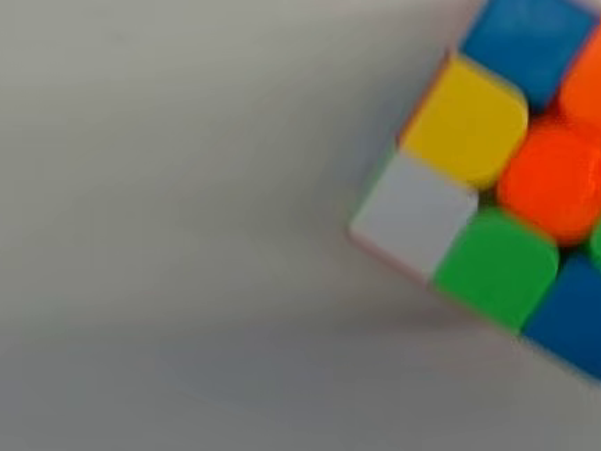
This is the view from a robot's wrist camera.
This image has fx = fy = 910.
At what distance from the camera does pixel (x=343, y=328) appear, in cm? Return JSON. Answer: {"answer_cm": 30.0}
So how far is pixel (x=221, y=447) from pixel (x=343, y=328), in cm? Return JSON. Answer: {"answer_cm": 5.7}
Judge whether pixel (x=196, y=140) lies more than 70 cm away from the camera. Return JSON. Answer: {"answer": false}
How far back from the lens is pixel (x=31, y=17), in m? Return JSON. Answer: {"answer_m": 0.275}
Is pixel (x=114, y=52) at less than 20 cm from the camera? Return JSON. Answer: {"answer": false}
